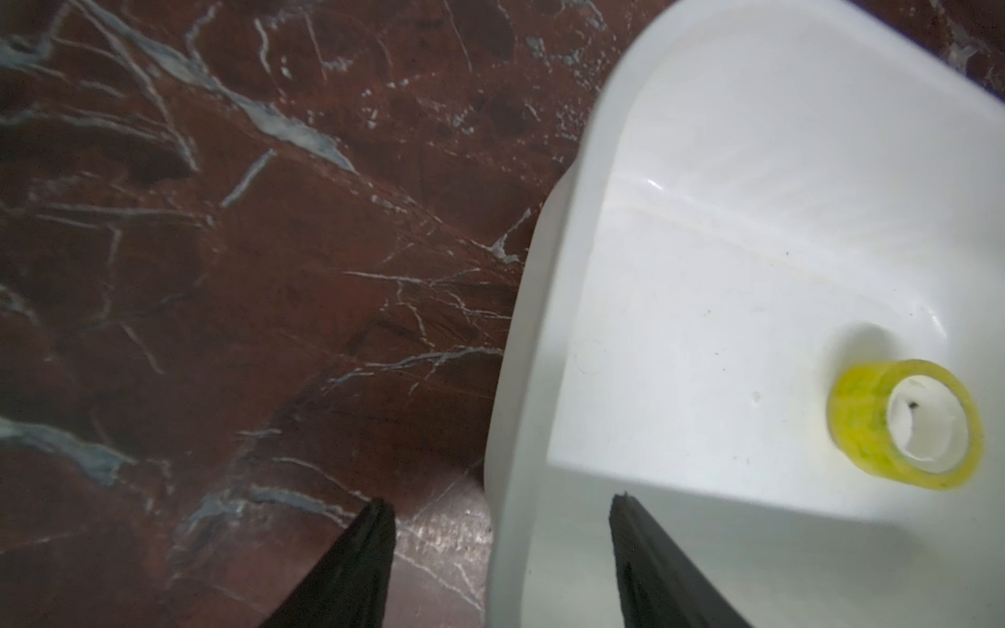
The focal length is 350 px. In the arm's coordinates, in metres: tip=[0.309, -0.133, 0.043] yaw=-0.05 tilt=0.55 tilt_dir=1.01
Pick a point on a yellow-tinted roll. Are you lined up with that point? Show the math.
Yellow-tinted roll: pixel (902, 411)
Where the gripper would land: (477, 466)
Offset right in the picture ~ 0.184 m
Offset up in the picture ~ 0.009 m
Picture right, in the arm's axes = (cos(yaw), sin(yaw)) = (cos(-0.05), sin(-0.05)) = (0.999, -0.050)
Picture up, in the arm's axes = (-sin(yaw), cos(yaw)) = (0.050, 0.999)
Move = offset right * picture right + offset up * picture up = 0.184 * (0.999, -0.050) + 0.009 * (0.050, 0.999) = (0.184, 0.000) m
New position = tip + move = (0.309, -0.133) + (0.184, 0.000) = (0.493, -0.133) m
Distance to move = sqrt(0.184**2 + 0.000**2) = 0.184 m
Lined up (within 0.02 m)? 0.184 >= 0.02, so no
